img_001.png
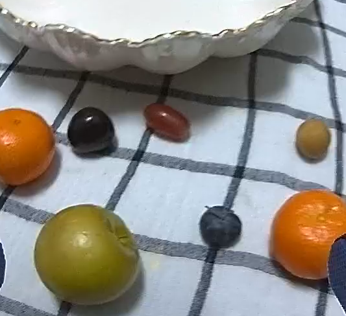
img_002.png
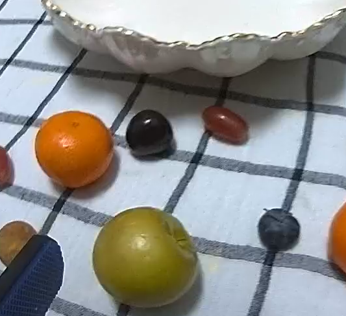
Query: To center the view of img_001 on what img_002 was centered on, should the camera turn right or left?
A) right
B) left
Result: B
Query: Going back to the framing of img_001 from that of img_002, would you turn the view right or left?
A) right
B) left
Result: A
